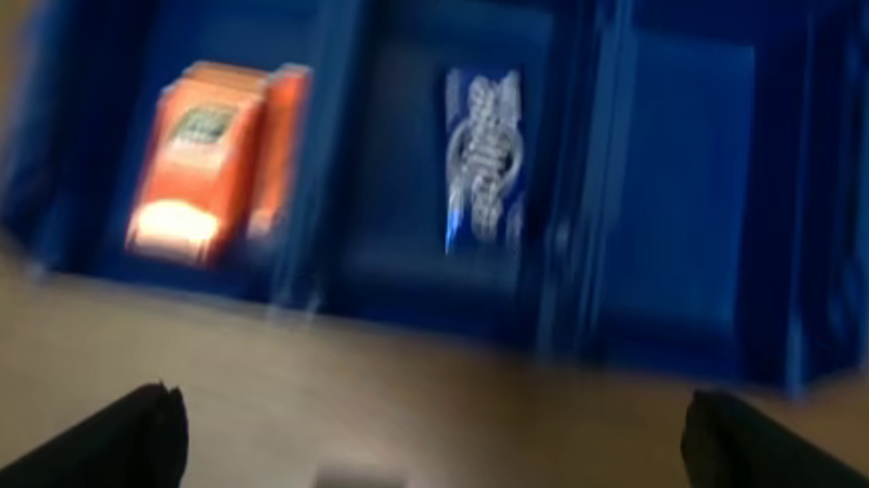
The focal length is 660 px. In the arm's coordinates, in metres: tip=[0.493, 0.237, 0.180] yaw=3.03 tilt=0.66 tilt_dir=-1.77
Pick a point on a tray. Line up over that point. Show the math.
Tray: pixel (689, 163)
Where the gripper would land: (414, 332)
Error right in the picture ≈ 0.128 m
Error up in the picture ≈ 0.080 m
Picture right, in the arm's axes = (cos(yaw), sin(yaw)) = (cos(3.03), sin(3.03)) = (-0.994, 0.111)
Picture up, in the arm's axes = (-sin(yaw), cos(yaw)) = (-0.111, -0.994)
Move = error right × picture right + error up × picture up = 0.128 × (-0.994, 0.111) + 0.080 × (-0.111, -0.994) = (-0.136, -0.065) m
New position = tip + move = (0.493, 0.237) + (-0.136, -0.065) = (0.357, 0.172) m
Distance to move = √((-0.136)² + (-0.065)²) = 0.151 m
Lined up already (within 0.02 m)? 0.151 ≥ 0.02, so no
